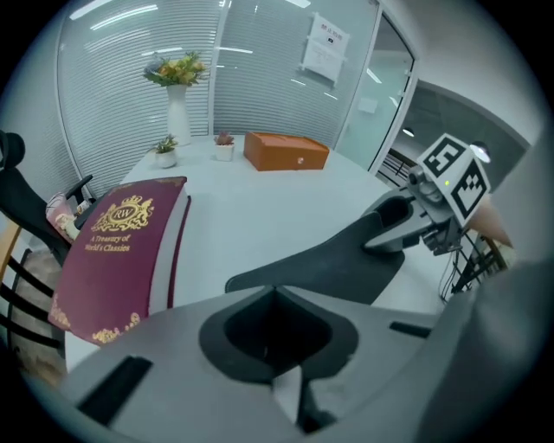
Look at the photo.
ok so the spot at x=253, y=126 and the spot at x=228, y=137, which one is further away from the camera in this shot
the spot at x=253, y=126
ok so the spot at x=247, y=123 and the spot at x=199, y=236, which one is further away from the camera in this shot
the spot at x=247, y=123
ok so the spot at x=189, y=216 and the spot at x=215, y=106, which one is further away from the camera in this shot
the spot at x=215, y=106
